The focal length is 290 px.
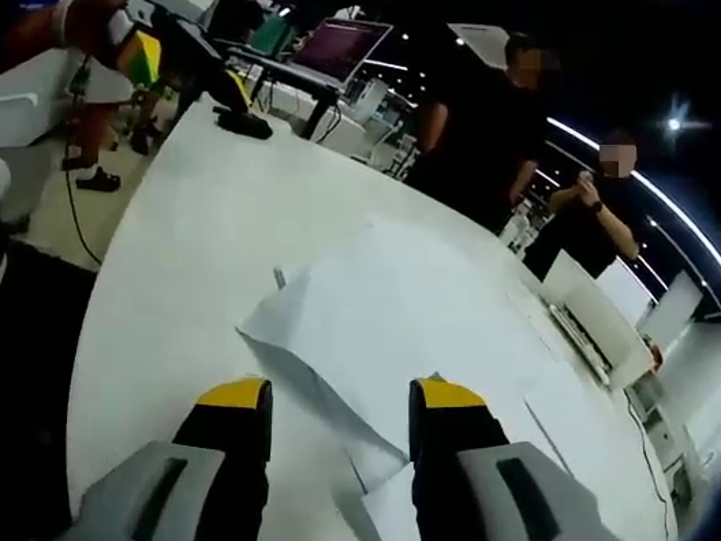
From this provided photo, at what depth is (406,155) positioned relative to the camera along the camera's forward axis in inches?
173.18

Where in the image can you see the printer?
[591,324]

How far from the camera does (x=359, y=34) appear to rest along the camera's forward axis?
613mm

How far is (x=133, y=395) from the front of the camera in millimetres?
82

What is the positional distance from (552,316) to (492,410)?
557 mm

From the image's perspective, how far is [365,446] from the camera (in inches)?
5.04

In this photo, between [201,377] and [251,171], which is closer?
[201,377]

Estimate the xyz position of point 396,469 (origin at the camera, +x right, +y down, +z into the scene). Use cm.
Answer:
(2.1, 10.4, 12.4)

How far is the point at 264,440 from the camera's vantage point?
0.241 feet

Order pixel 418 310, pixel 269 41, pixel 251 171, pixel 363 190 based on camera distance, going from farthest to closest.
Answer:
1. pixel 269 41
2. pixel 363 190
3. pixel 251 171
4. pixel 418 310

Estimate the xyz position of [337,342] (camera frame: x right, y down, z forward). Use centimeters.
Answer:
(-1.3, 4.3, 16.8)

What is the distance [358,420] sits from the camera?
5.52 inches

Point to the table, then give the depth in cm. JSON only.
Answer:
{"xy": [202, 235], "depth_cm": 18.2}

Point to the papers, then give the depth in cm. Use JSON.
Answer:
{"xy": [407, 331], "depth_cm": 22.9}

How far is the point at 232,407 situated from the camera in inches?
3.10

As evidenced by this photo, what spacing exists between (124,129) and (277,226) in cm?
256.1

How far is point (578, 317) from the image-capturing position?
60.9 cm

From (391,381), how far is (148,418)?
5.46 inches

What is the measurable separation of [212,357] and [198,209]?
5.30 inches

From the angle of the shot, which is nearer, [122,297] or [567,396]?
[122,297]
